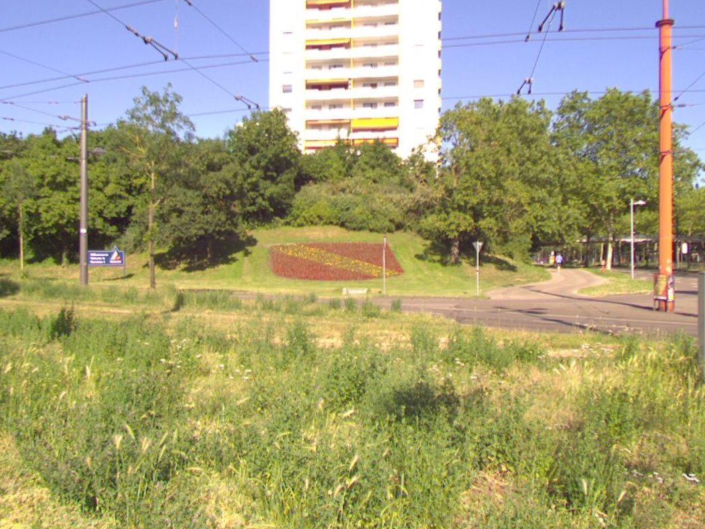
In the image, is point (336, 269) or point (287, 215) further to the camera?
point (287, 215)

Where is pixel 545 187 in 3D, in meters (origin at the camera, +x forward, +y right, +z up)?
(71.78, 20.16, 7.94)

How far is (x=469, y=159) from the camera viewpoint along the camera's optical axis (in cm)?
5002

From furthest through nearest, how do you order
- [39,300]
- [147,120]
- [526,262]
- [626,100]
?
[626,100] → [526,262] → [147,120] → [39,300]

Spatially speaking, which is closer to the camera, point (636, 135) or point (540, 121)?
point (636, 135)

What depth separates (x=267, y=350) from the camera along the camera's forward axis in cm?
971

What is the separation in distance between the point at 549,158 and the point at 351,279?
129ft

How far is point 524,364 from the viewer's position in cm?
948

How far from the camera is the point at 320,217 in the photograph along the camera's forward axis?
5416 cm

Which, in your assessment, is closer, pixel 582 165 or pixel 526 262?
pixel 526 262

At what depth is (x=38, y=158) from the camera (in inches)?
2076

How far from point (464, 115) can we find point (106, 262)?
26.6 meters

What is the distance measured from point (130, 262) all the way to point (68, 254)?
8426 millimetres

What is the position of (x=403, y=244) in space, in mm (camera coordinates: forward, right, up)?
(51842, 3851, 1510)

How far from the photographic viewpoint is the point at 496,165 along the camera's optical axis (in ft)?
156

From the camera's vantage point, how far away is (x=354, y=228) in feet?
174

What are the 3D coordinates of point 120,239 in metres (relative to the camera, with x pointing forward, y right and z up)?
(55.01, -19.50, 2.08)

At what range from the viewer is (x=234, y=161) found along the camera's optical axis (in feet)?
168

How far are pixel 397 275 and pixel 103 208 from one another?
24899 mm

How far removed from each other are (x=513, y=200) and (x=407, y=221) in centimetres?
1072

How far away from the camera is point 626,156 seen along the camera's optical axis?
69.3 m

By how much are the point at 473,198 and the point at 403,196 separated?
13895 mm

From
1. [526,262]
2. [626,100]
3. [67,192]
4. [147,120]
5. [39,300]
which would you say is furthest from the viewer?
[626,100]
